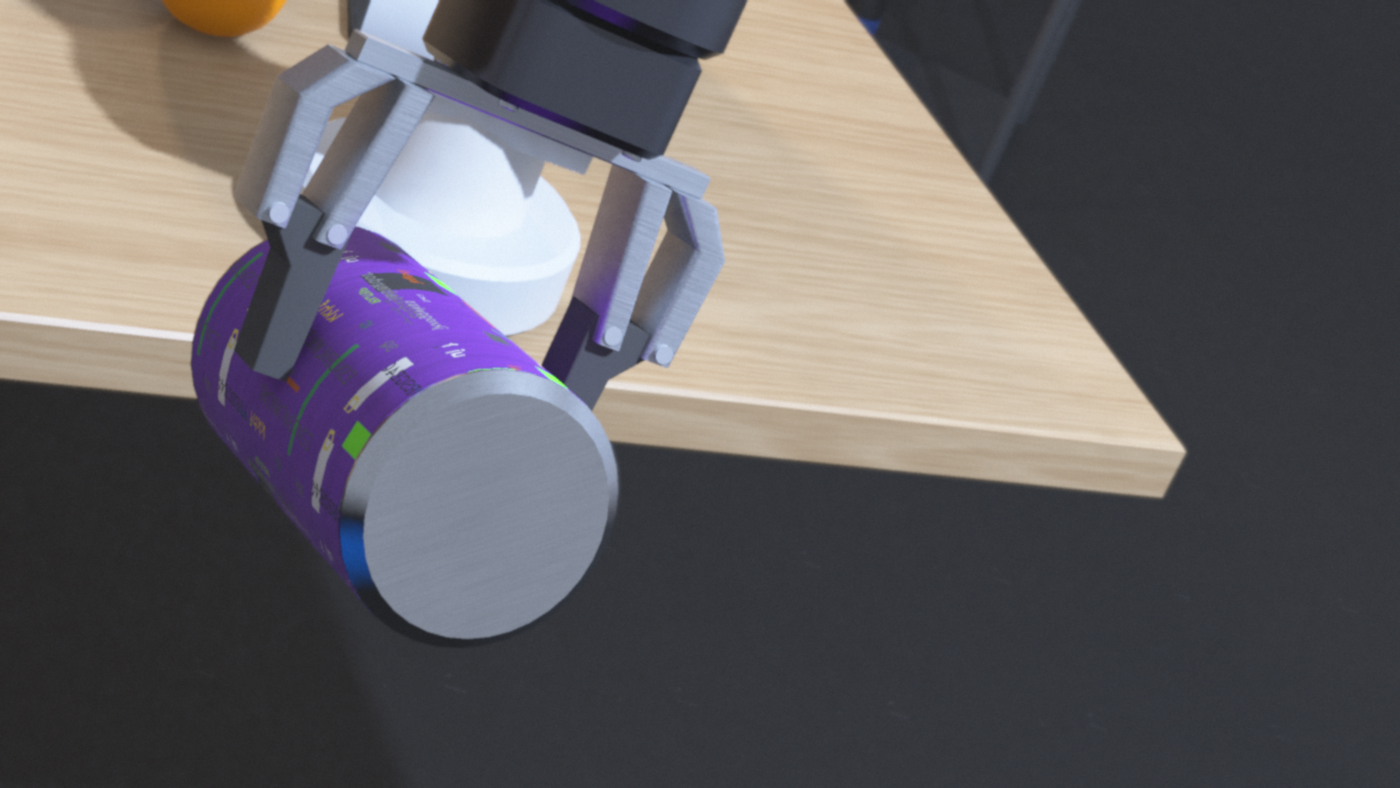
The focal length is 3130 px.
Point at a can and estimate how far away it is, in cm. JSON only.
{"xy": [415, 448], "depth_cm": 67.7}
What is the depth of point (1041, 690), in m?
2.40
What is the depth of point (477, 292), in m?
1.26
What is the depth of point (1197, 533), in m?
2.71
